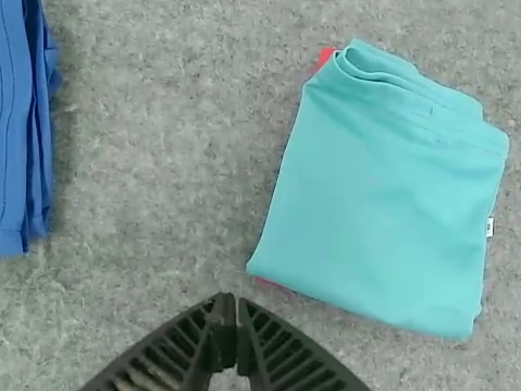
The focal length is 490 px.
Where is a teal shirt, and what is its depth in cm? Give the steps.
Position in the image: (393, 166)
Opposite edges: (356, 312), (429, 79)
Span in pixels = √((429 − 356)² + (312 − 79)²) = 244 px
Real span ≈ 15.5 cm
Depth = focal length × real span / span in pixels = 490 × 15.5 / 244 = 31.1 cm
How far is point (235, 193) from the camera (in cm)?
31.9
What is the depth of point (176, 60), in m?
0.324
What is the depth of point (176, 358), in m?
0.110
